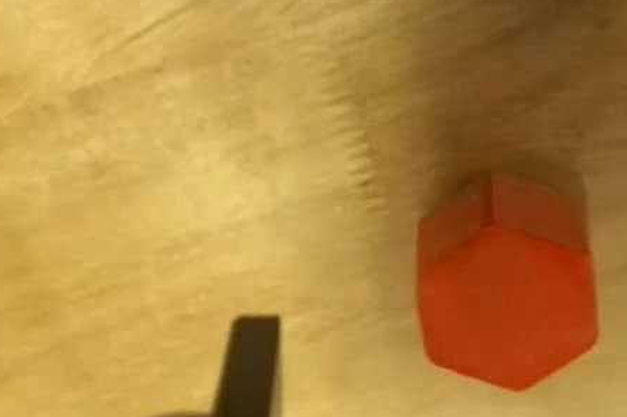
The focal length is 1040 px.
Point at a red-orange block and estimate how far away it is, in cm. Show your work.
Position in the image: (504, 236)
Opposite edges: (508, 177), (508, 388)
Apparent size = 388 - 177 = 211 px
Real size ≈ 4.3 cm
Distance = focal length * real size / apparent size = 1040 * 4.3 / 211 = 21.2 cm
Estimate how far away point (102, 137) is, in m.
0.226
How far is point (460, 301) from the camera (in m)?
0.204
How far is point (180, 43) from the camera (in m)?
0.214
